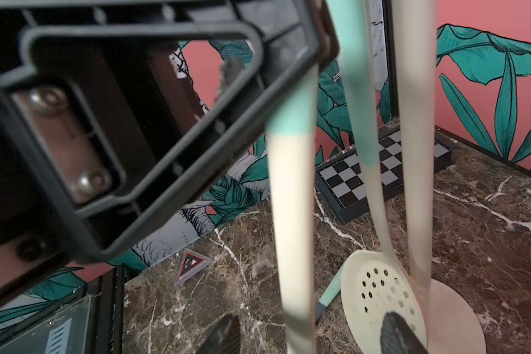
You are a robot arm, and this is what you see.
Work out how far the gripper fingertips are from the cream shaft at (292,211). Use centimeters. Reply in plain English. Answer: Measured from the fingertips, the cream shaft at (292,211) is 3.9 centimeters away.
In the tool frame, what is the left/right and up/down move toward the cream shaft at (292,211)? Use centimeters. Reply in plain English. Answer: Aligning the claw with the cream shaft at (292,211) in the gripper's own frame takes 0.5 centimeters left and 3.9 centimeters up.
